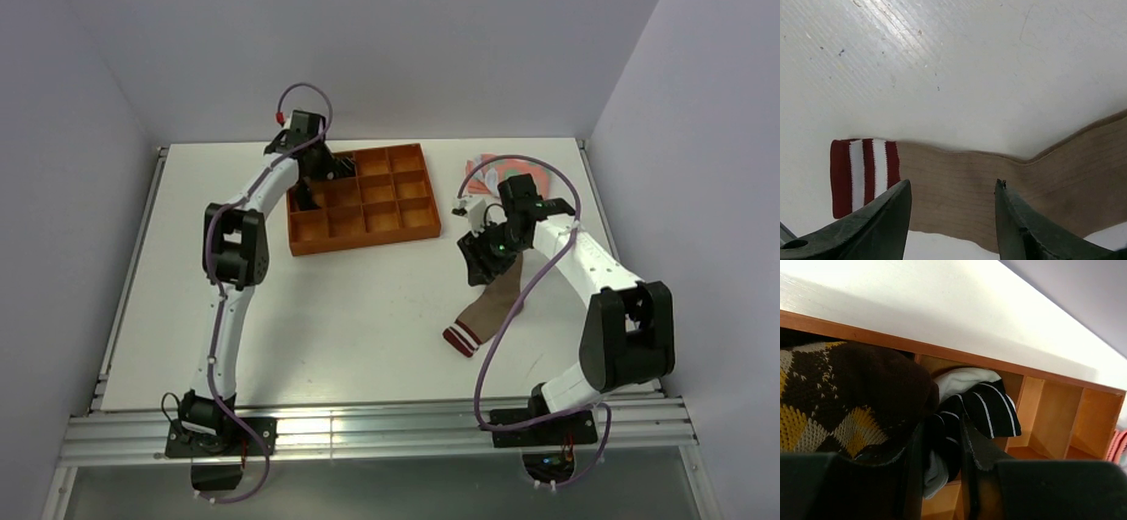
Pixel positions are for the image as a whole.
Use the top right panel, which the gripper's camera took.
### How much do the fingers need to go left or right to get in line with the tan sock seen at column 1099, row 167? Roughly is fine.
The horizontal offset in the image from the tool tip to the tan sock seen at column 1099, row 167 is 10 cm to the right.

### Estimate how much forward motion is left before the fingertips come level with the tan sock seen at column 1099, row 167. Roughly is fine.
Depth-wise, along the approach, the tan sock seen at column 1099, row 167 lies in front of the fingers by 5 cm.

